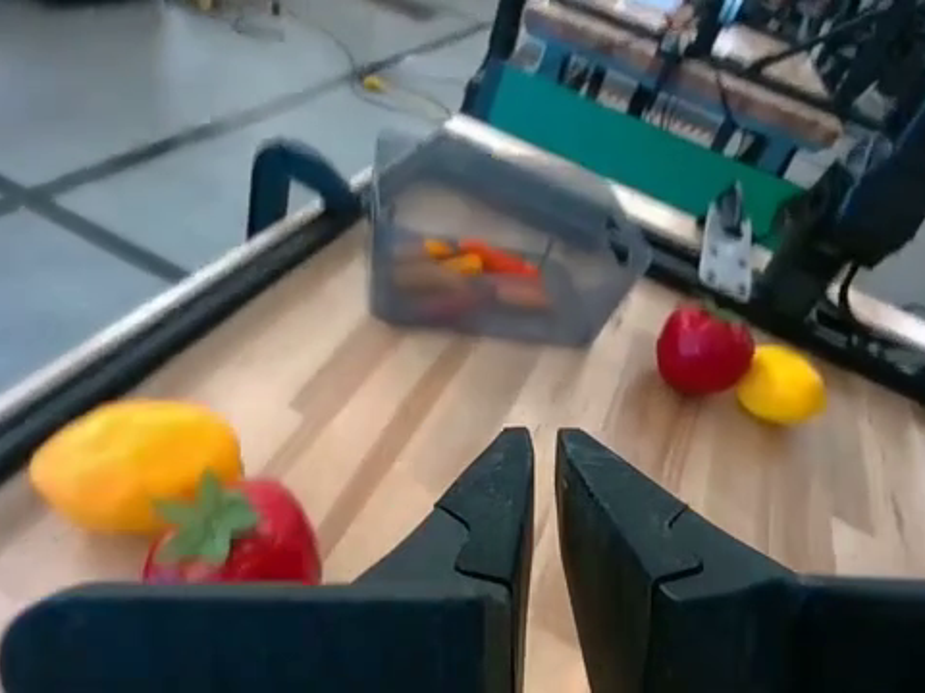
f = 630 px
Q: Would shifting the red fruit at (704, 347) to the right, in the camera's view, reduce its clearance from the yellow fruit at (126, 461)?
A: no
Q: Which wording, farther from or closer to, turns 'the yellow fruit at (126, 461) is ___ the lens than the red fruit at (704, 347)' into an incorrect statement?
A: farther from
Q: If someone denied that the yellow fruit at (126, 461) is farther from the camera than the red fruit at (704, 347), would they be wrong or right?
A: right
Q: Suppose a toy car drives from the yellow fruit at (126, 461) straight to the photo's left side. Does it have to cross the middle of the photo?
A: no
